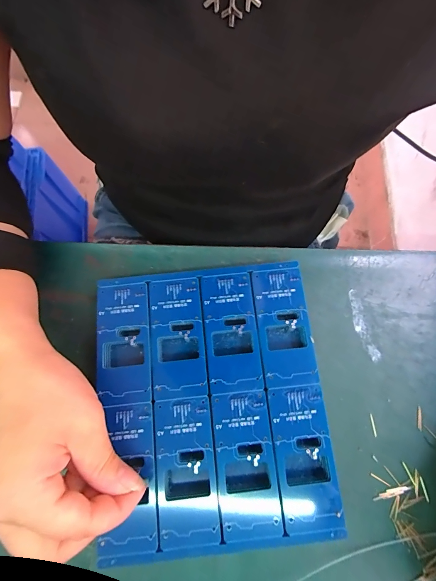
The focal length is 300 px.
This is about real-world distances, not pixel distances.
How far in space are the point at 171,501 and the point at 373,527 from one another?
139 millimetres

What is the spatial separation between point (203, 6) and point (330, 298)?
0.682ft

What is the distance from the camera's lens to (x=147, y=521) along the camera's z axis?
0.194 metres

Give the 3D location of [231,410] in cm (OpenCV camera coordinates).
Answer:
(1.0, 8.4, 21.0)

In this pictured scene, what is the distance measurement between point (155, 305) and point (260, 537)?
0.169 metres

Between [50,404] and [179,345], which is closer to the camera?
[50,404]

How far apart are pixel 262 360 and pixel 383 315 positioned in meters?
0.114

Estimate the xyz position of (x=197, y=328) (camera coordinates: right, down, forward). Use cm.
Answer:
(-1.6, 2.9, 22.6)

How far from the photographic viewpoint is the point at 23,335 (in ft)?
0.590

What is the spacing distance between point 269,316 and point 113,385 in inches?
4.91

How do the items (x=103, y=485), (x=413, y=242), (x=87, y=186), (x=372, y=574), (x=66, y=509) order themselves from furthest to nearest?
(x=87, y=186) → (x=413, y=242) → (x=372, y=574) → (x=103, y=485) → (x=66, y=509)

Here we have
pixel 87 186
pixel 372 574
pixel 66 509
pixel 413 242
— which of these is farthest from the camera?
pixel 87 186

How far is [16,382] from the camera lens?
0.160 m

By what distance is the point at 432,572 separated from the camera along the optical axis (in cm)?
20.0

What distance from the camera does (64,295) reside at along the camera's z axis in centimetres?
25.1

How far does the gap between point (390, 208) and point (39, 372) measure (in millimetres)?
1214

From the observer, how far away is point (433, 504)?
211 mm

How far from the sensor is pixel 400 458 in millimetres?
219

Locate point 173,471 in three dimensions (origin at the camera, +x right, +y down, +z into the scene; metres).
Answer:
(-0.030, 0.121, 0.201)

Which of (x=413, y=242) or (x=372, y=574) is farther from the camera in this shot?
(x=413, y=242)

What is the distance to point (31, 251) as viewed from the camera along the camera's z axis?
0.240 meters

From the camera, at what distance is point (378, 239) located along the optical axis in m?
1.094
